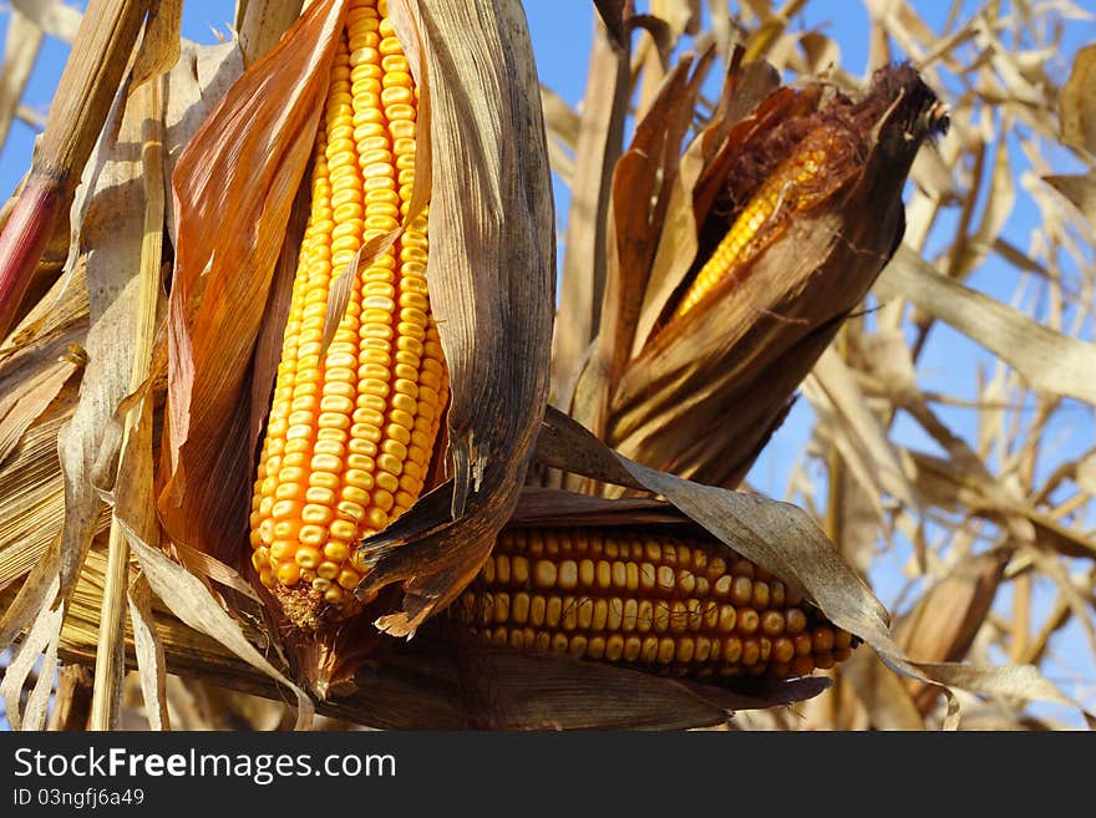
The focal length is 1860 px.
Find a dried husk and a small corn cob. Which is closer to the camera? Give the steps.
Dried husk: pixel (762, 290), depth ≈ 75.6 cm
Small corn cob: pixel (647, 606), depth ≈ 62.8 cm
Comparison: 62.8 < 75.6
Closer to the camera: small corn cob
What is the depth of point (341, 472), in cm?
56.5
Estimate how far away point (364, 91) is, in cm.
62.6
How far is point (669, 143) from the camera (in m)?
0.824
